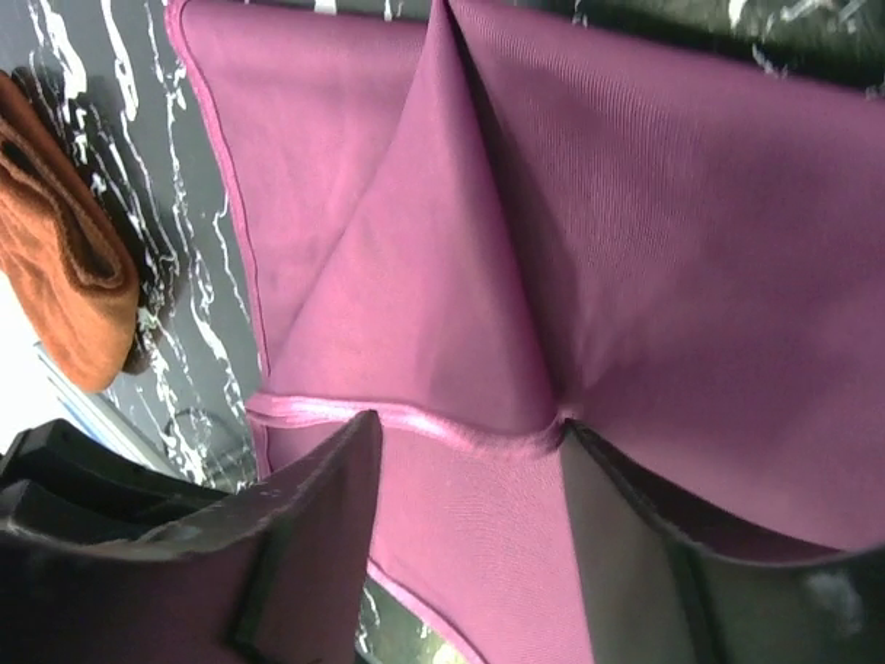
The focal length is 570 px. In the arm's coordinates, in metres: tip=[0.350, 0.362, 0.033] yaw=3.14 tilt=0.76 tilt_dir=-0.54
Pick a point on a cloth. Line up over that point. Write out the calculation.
Cloth: pixel (69, 268)
Going straight down, the gripper lands at: (493, 409)
Gap right in the image ≈ -0.250 m
Gap up in the image ≈ -0.007 m, after correcting for the viewing angle (in raw pixels, the point is above the landing spot)
Image right, in the arm's axes = (cos(yaw), sin(yaw)) = (cos(3.14), sin(3.14)) = (-1.000, 0.002)
Image up, in the arm's axes = (-sin(yaw), cos(yaw)) = (-0.002, -1.000)
Move = gap right × image right + gap up × image up = -0.250 × (-1.000, 0.002) + (-0.007) × (-0.002, -1.000) = (0.250, 0.007) m
New position = tip + move = (0.350, 0.362) + (0.250, 0.007) = (0.600, 0.369) m
Length of the move = √(0.250² + 0.007²) = 0.250 m
Lined up before the move (within 0.02 m)? 0.250 ≥ 0.02, so no
